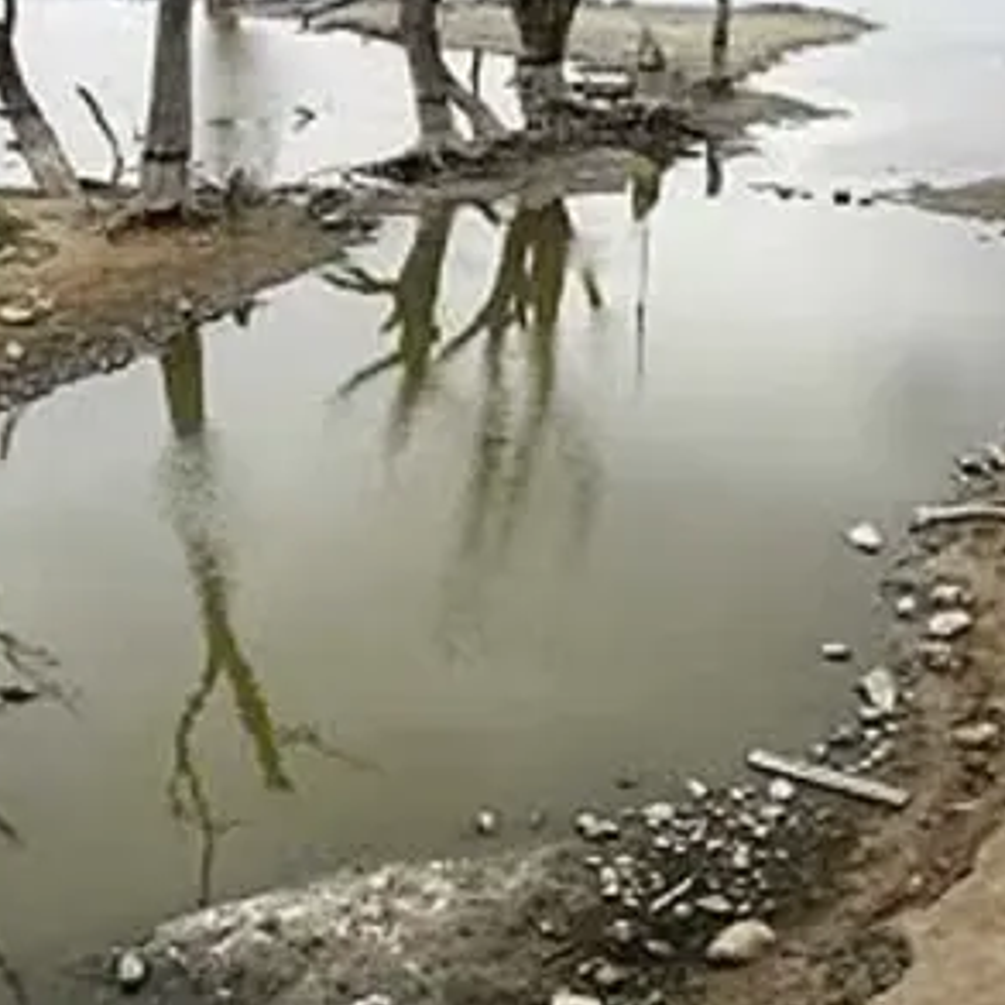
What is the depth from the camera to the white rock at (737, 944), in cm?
1060.9
